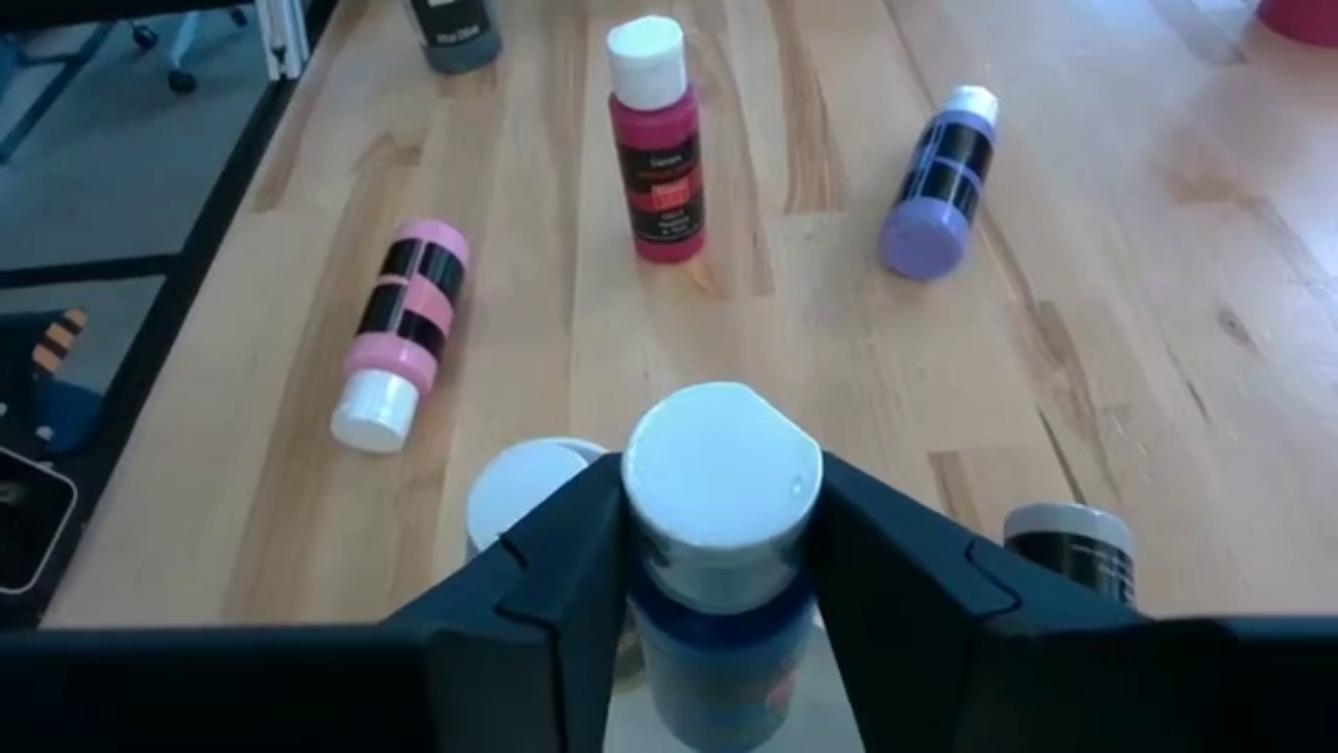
Which is nearer to the camera, would you say: the dark blue paint bottle near <718, 565> or the purple bottle near <933, 189>?
(a) the dark blue paint bottle
(b) the purple bottle
=> (a) the dark blue paint bottle
How much distance separates the camera from the pink bottle near <398, 333>?
(a) 124 mm
(b) 179 mm
(c) 86 mm
(d) 259 mm
=> (d) 259 mm
I'd like to know the distance between the dark blue paint bottle near <718, 565> and the purple bottle near <933, 189>.
(a) 118 mm
(b) 230 mm
(c) 450 mm
=> (b) 230 mm
What does the purple bottle near <933, 189> measure across?
(a) 106 mm
(b) 58 mm
(c) 32 mm
(d) 17 mm
=> (c) 32 mm
Give an estimate of the distance between the pink bottle near <398, 333> and the red bottle near <659, 170>.
(a) 80 mm
(b) 54 mm
(c) 118 mm
(d) 36 mm
=> (c) 118 mm
